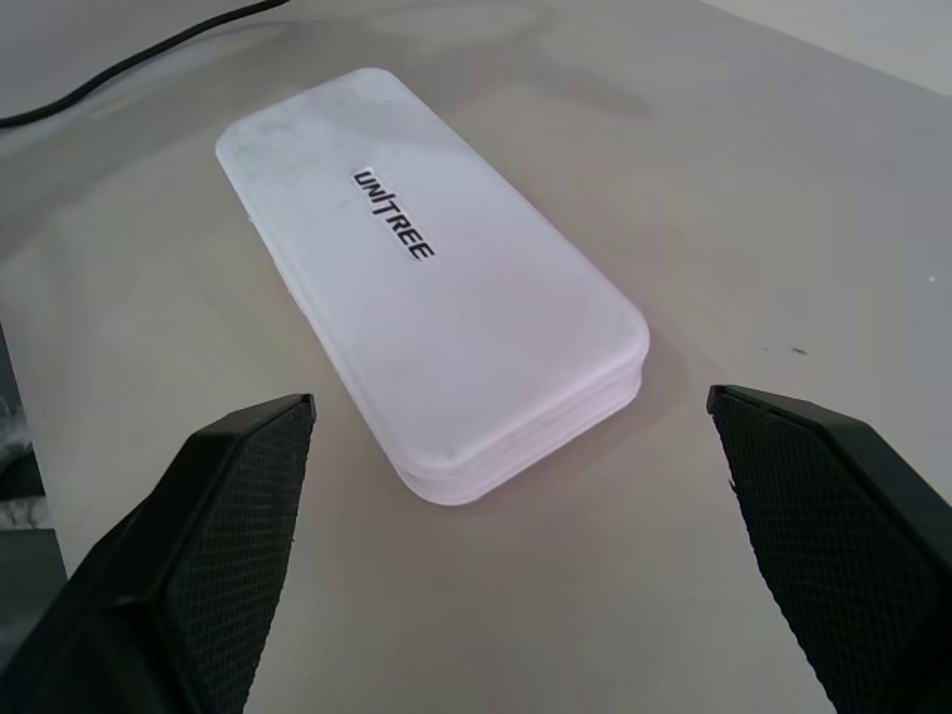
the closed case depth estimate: 0.18 metres
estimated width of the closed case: 0.08 metres
